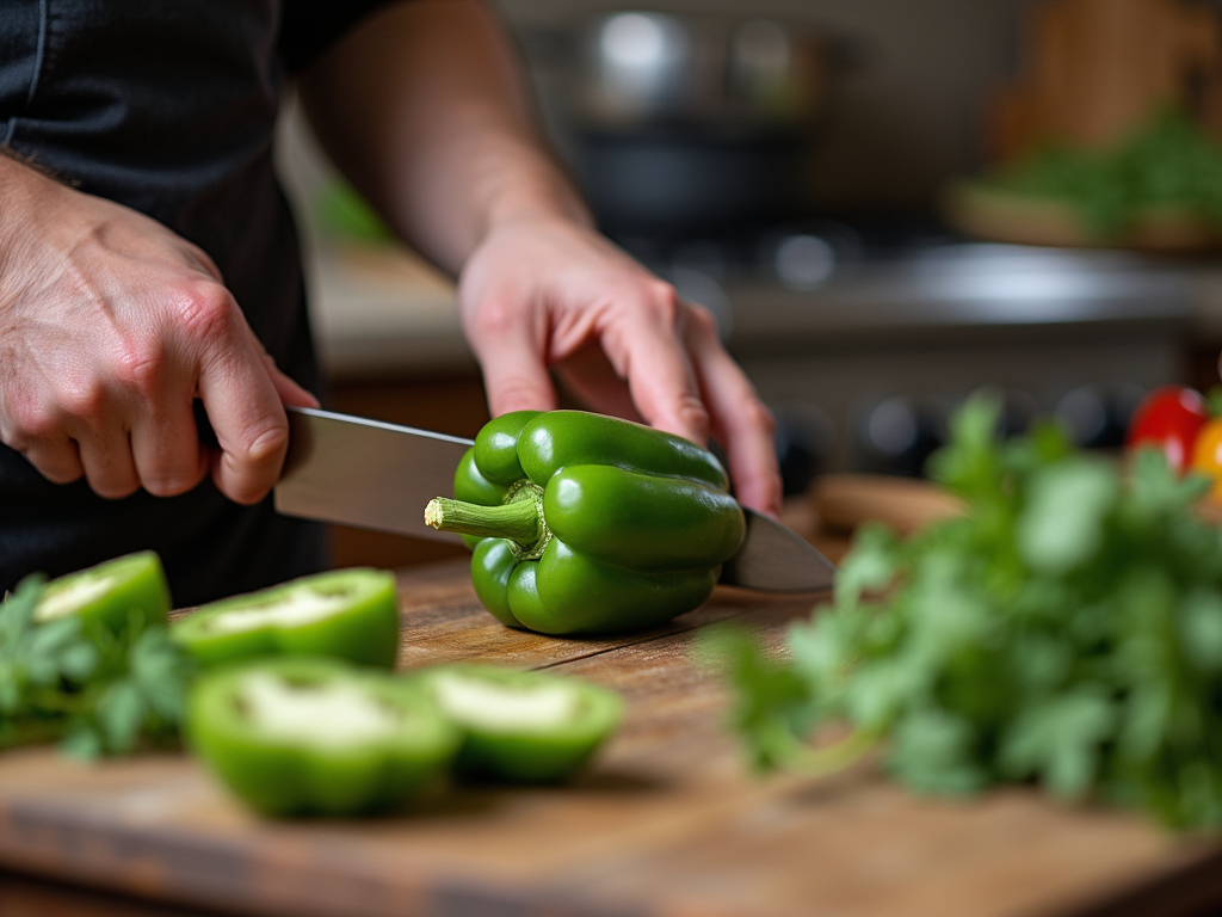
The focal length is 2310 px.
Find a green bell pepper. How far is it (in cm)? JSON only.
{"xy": [590, 521], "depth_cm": 90.2}
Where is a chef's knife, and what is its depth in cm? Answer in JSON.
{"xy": [426, 471], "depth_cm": 96.5}
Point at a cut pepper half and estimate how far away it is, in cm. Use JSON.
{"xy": [318, 737], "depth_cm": 73.8}
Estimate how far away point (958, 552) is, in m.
0.76
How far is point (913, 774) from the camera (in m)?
0.76
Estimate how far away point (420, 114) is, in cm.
110.5
